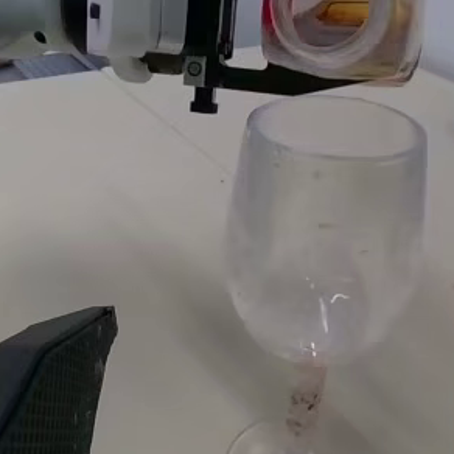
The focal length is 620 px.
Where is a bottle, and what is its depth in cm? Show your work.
Pixel: (342, 3)
Edges: (263, 2), (422, 18)
Span in pixels = sqrt((422 - 263)^2 + (18 - 2)^2) = 160 px
Actual span ≈ 5.7 cm
Depth = focal length * actual span / span in pixels = 620 * 5.7 / 160 = 22.1 cm
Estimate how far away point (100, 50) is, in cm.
25.4
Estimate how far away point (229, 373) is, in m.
0.35
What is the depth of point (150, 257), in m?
0.43
